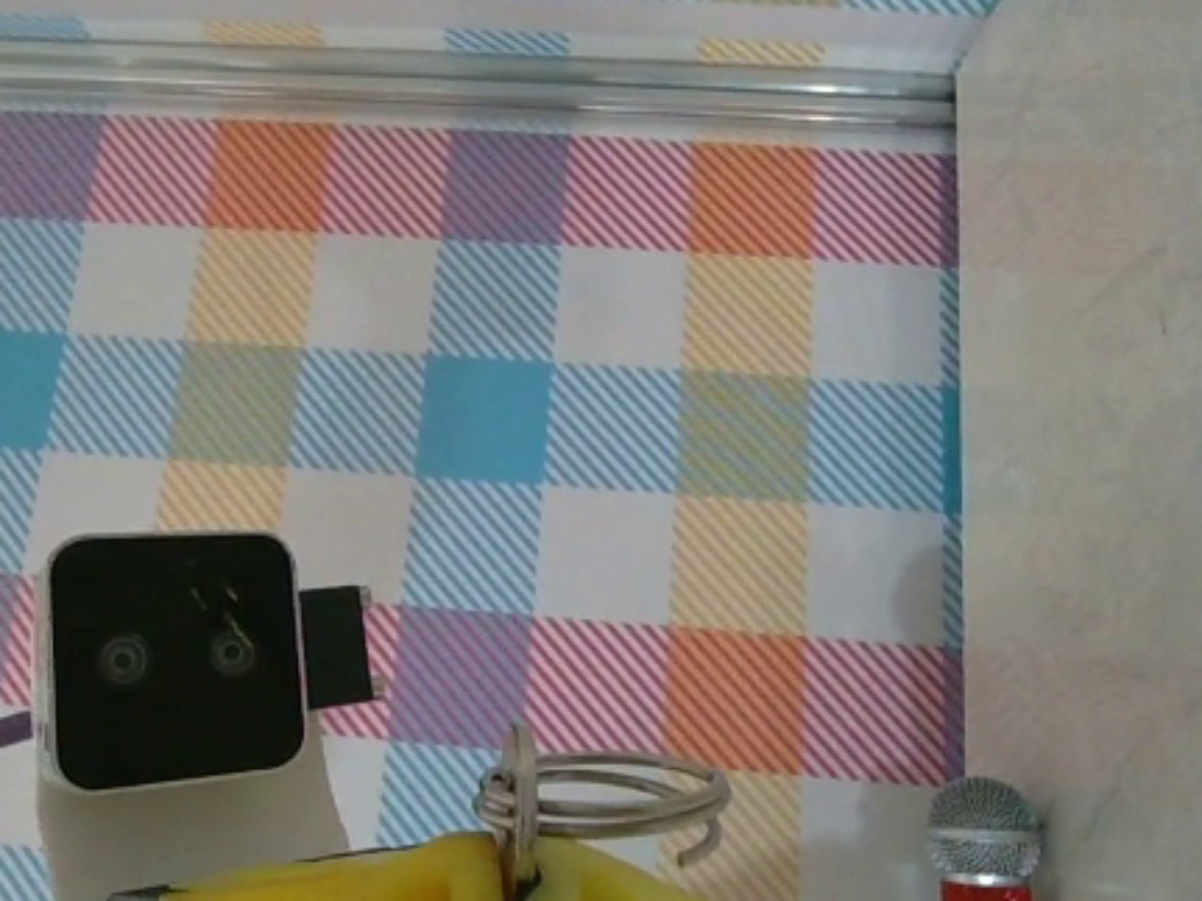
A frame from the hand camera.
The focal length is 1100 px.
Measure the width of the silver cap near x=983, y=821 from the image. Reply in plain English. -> In reality, the silver cap near x=983, y=821 is 4.6 centimetres wide.
